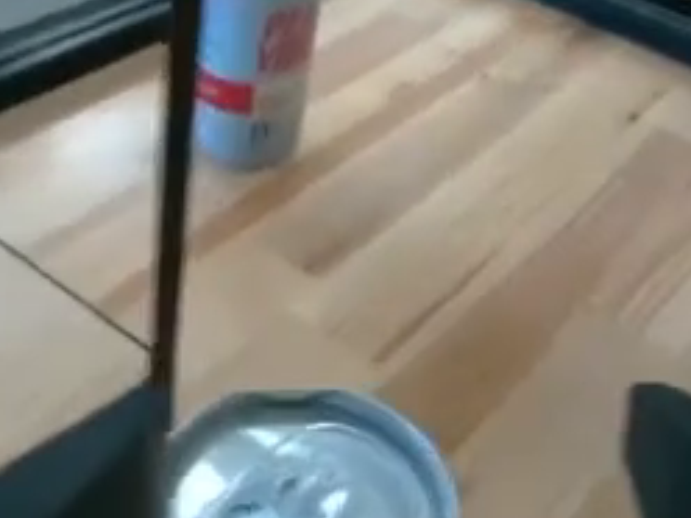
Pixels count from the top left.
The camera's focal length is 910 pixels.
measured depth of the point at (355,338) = 14.1 inches
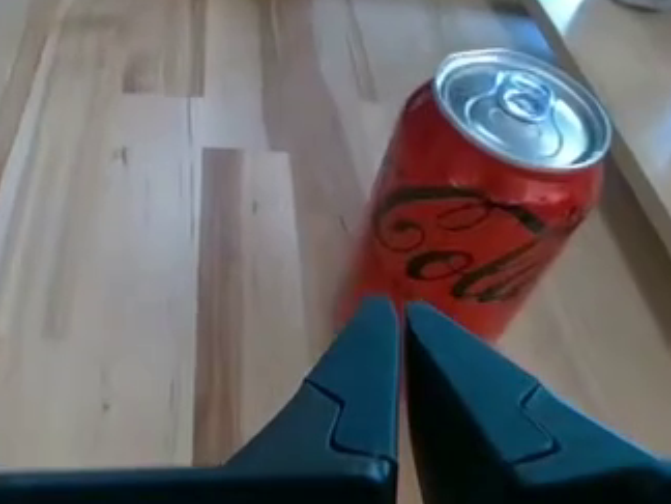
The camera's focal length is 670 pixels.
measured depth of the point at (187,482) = 1.4 inches
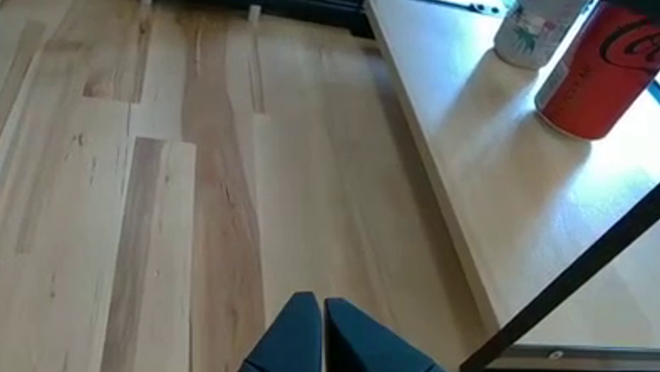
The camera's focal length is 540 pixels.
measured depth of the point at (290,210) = 15.0 inches
